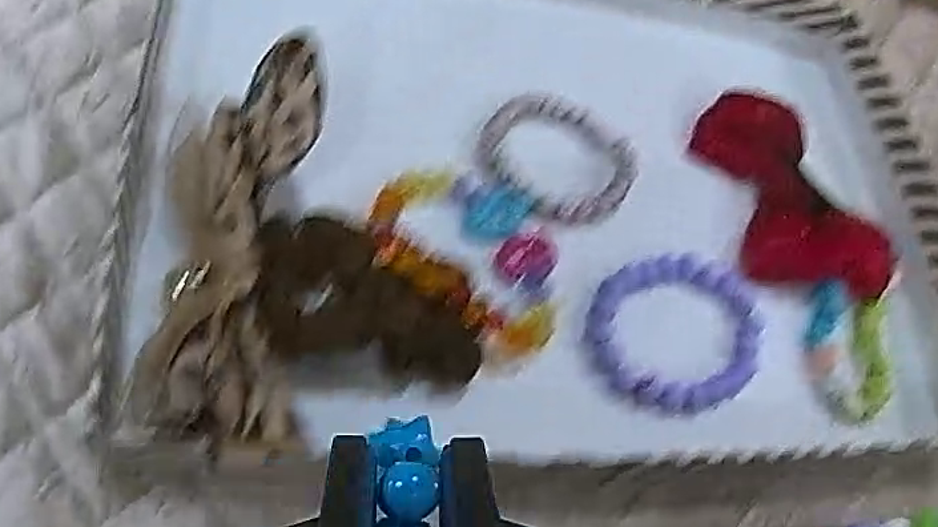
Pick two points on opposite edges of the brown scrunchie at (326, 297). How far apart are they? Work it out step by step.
Physical size ≈ 6.0 cm
Opposite edges: (259, 278), (456, 315)
Size in the image = √((456 − 259)² + (315 − 278)²) = 200 px
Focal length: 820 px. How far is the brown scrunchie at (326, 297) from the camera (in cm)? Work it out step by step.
Distance from the camera = focal length × physical size / size in the image = 820 × 6.0 / 200 = 24.6 cm
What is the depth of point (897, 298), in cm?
31.8
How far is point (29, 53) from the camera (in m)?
0.29
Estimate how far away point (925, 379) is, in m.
0.30
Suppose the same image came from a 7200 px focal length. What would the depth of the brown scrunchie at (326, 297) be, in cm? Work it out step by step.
Distance from the camera = focal length × physical size / size in the image = 7200 × 6.0 / 200 = 216.0 cm
